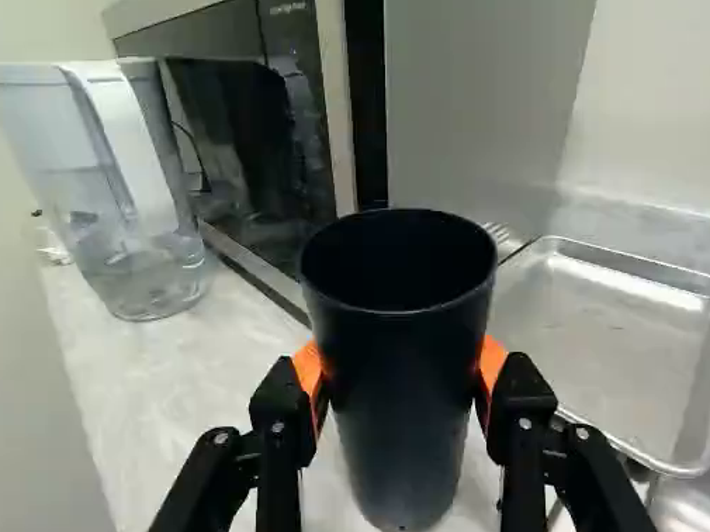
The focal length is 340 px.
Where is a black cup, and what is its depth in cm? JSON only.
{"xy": [399, 408], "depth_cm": 12.3}
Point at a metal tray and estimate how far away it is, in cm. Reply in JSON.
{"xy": [610, 337], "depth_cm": 35.8}
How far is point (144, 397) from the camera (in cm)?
29.5
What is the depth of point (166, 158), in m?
0.335
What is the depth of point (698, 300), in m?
0.403
